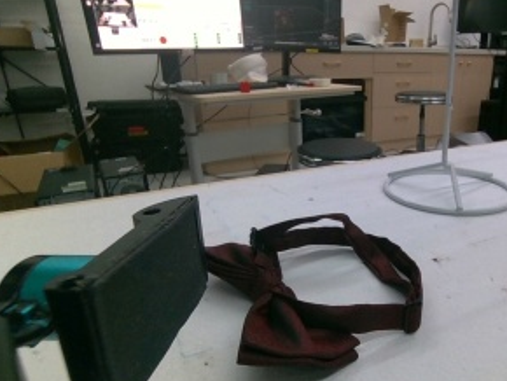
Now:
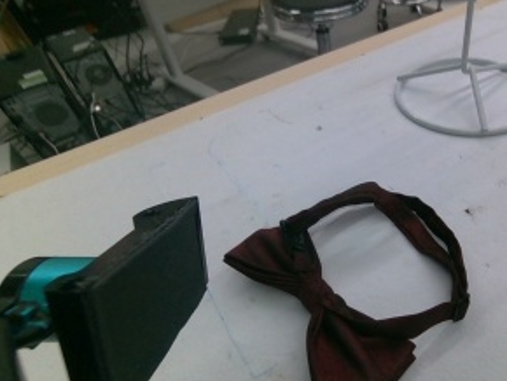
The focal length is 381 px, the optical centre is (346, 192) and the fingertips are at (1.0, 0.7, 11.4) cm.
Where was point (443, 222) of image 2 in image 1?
[407, 256]
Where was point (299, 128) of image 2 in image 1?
[293, 197]
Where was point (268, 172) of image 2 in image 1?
[255, 219]
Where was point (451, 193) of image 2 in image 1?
[422, 246]
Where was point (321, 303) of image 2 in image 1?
[271, 290]
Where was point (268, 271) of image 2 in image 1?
[228, 264]
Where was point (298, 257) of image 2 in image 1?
[259, 255]
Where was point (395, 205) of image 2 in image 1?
[365, 242]
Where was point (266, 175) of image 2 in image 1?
[252, 221]
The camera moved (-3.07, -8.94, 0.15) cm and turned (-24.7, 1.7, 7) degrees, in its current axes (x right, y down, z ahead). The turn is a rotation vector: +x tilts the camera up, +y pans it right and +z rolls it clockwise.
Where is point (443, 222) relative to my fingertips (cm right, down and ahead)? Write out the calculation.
Same point in image 1: (407, 256)
Lens distortion: small
Corrected for the turn = (407, 256) rotated by (24.7, -1.7, -7) degrees = (394, 82)
Shift in y = 82 - 222 = -140 px
Pixels from centre = 82 - 192 = -110 px
Depth = (focal length * move down - pixels from centre * move ahead) / shift = (381 * (-8.94) - (-110) * 0.15) / (-140) = (-3406.14 - (-16.5)) / (-140) = -3389.64 / (-140) = 24.2 cm
Right of the camera = (x - centre x) * depth / focal length = (443 - 346) * 24.2 / 381 = 6.2 cm
Down from the camera = (y - centre y) * depth / focal length = (222 - 192) * 24.2 / 381 = 1.9 cm
Offset = (right, down, depth) - fingertips = (6.2, 1.9, 24.2) - (1.0, 0.7, 11.4) = (5.2, 1.2, 12.8) cm
Is that point where the fingertips would close? no
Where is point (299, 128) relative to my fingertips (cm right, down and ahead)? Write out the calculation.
Same point in image 1: (293, 197)
Lens distortion: small
Corrected for the turn = (293, 197) rotated by (24.7, -1.7, -7) degrees = (266, 31)
Shift in y = 31 - 128 = -97 px
Pixels from centre = 31 - 192 = -161 px
Depth = (focal length * move down - pixels from centre * move ahead) / shift = (381 * (-8.94) - (-161) * 0.15) / (-97) = (-3406.14 - (-24.15)) / (-97) = -3381.99 / (-97) = 34.9 cm
Right of the camera = (x - centre x) * depth / focal length = (299 - 346) * 34.9 / 381 = -4.3 cm
Down from the camera = (y - centre y) * depth / focal length = (128 - 192) * 34.9 / 381 = -5.9 cm
Offset = (right, down, depth) - fingertips = (-4.3, -5.9, 34.9) - (1.0, 0.7, 11.4) = (-5.3, -6.6, 23.5) cm
Is that point where the fingertips would close? no
